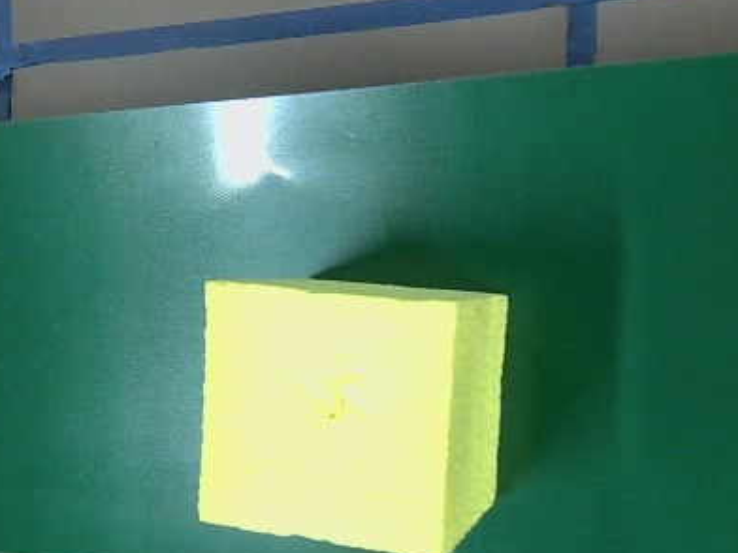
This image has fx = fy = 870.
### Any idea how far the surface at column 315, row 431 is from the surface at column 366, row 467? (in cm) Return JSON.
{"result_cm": 1.5}

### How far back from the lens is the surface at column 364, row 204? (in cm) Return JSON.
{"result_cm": 25.8}

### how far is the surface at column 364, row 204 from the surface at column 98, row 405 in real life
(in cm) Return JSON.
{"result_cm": 11.4}

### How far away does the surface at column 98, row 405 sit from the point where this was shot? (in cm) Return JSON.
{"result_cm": 28.9}

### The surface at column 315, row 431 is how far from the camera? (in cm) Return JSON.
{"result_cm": 19.9}

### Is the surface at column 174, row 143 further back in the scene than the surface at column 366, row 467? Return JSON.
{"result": true}

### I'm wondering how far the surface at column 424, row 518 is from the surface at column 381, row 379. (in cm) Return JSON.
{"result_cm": 3.2}

